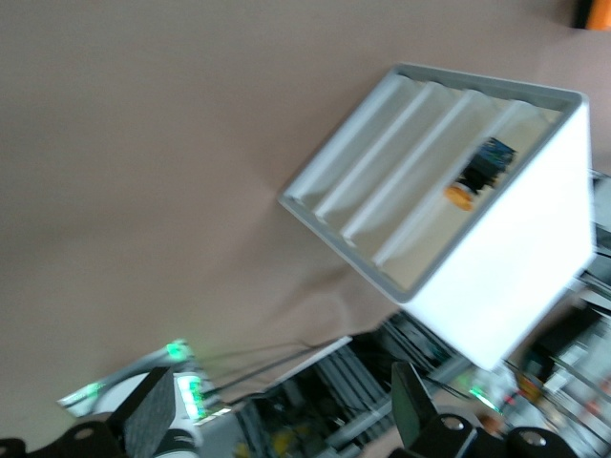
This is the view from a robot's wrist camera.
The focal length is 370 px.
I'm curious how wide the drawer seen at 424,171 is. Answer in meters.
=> It measures about 0.278 m.
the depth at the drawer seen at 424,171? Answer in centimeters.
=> It's roughly 47.9 cm from the lens.
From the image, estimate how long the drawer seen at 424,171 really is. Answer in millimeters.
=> My estimate is 417 mm.
